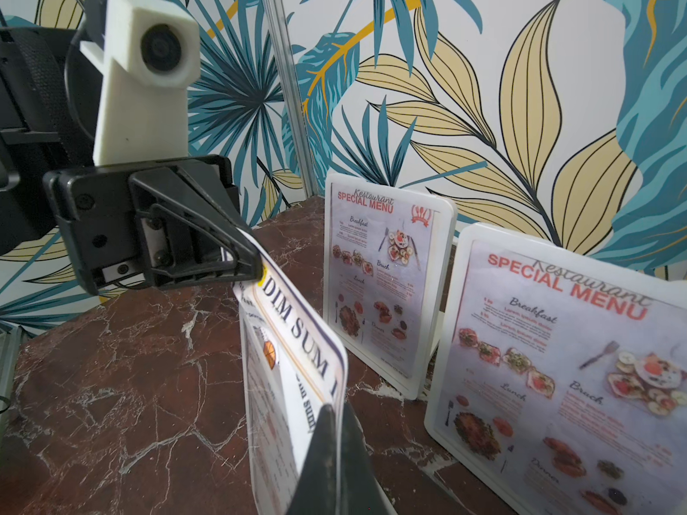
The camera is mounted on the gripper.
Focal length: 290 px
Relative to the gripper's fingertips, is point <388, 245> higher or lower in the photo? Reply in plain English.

Point <388, 245> is higher in the photo.

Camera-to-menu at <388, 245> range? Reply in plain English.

Around 0.311 m.

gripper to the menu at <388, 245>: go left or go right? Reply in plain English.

Easy: right.

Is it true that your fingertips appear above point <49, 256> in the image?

No.

